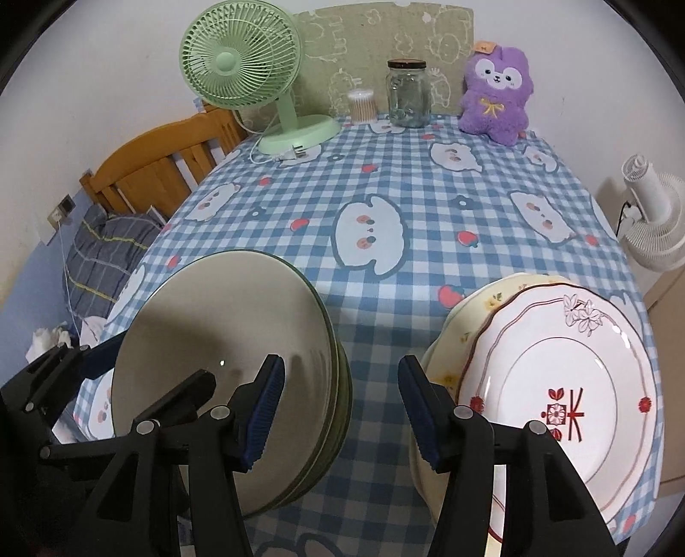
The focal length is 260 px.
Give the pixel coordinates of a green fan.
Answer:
[248,69]

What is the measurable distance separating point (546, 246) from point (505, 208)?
0.071 m

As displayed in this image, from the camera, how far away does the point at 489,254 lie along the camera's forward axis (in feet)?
0.751

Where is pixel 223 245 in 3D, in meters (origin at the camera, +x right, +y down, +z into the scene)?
(-0.144, -0.061, 0.300)

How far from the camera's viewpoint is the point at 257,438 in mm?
73

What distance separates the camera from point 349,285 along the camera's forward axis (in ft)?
0.770

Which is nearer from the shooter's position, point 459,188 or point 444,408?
point 444,408

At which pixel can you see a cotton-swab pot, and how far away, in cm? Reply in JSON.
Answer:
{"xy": [362, 105], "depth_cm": 41.5}

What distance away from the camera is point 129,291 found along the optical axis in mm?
290

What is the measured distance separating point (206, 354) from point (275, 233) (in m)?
0.183

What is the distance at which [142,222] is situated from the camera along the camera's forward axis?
2.468 feet

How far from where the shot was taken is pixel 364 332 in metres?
0.206

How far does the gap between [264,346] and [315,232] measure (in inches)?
6.67

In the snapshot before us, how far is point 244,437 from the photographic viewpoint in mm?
66

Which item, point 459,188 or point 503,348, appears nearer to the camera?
point 503,348

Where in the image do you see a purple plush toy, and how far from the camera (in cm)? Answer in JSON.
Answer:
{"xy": [497, 94], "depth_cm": 29.9}

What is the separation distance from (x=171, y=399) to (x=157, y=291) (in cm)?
6.9

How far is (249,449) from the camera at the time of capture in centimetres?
6.5

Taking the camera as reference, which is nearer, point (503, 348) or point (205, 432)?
point (205, 432)

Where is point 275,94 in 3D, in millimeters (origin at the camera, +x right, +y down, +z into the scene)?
(-106, -325, 330)

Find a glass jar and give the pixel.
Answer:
[409,94]

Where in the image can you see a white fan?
(655, 223)
